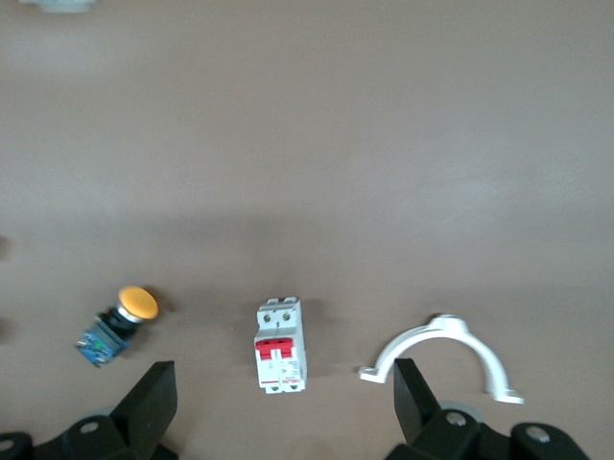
end effector advance needed to reach the breaker @ <278, 340> ... 14 cm.
the white curved clip horizontal offset from tool tip ... Right 14 cm.
end effector advance needed to reach the white curved clip ... 18 cm.
the breaker @ <278, 340> lateral side relative to the gripper ... Left.
